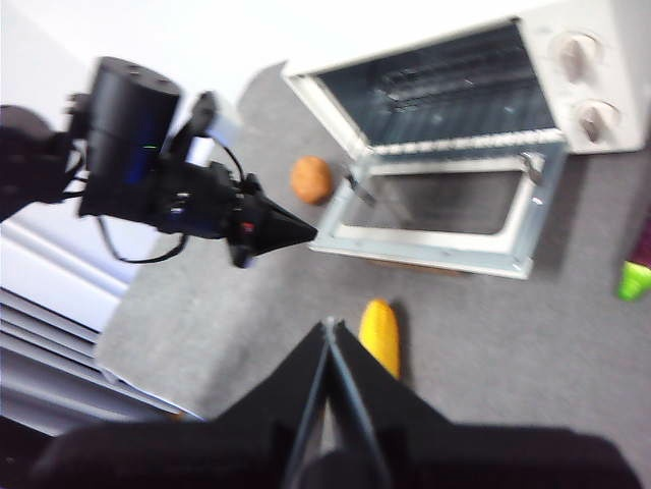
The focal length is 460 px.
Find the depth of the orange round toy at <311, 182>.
695 mm
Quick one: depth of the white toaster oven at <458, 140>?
558 mm
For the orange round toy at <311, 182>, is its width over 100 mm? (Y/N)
N
